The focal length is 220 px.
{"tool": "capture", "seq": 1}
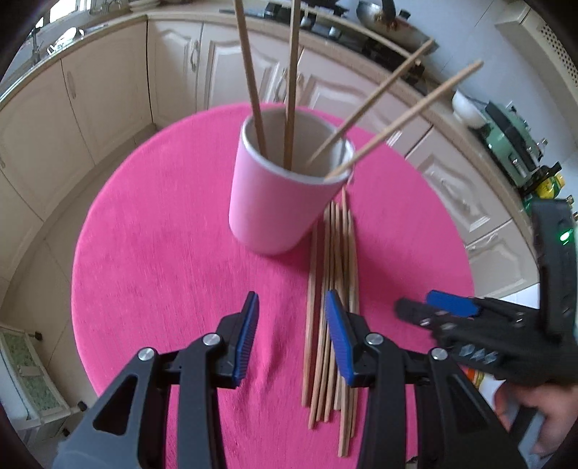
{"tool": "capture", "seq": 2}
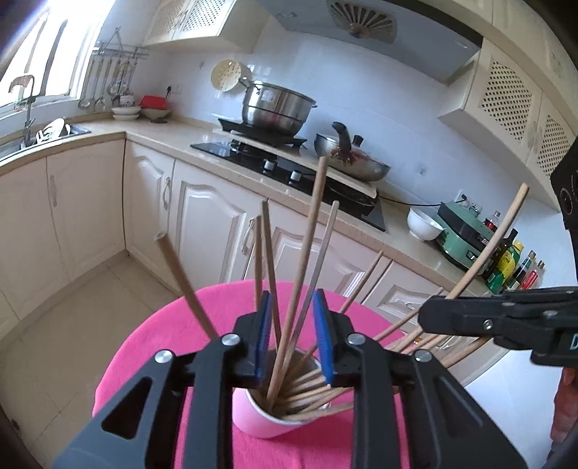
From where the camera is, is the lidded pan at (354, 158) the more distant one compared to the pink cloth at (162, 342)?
Yes
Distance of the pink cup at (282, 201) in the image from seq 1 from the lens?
~13.3 centimetres
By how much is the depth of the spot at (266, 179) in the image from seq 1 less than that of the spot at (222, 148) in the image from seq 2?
67.8 centimetres
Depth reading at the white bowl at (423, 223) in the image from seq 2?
~66.9 centimetres
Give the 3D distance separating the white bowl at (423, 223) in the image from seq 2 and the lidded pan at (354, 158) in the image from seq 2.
~32.4 centimetres
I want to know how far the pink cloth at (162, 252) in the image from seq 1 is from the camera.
~17.7 centimetres
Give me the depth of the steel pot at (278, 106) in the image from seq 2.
~69.6 centimetres
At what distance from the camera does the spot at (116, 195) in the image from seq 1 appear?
~18.2 centimetres
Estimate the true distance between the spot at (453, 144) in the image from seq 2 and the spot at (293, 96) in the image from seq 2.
~80.7 centimetres
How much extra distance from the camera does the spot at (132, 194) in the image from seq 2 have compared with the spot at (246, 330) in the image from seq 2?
~77.2 centimetres
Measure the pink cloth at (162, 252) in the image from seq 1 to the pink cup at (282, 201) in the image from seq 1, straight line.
~12.3 centimetres
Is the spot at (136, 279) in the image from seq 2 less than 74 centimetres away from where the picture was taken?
No
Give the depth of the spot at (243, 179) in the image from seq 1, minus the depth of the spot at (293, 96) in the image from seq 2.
-54.5 centimetres
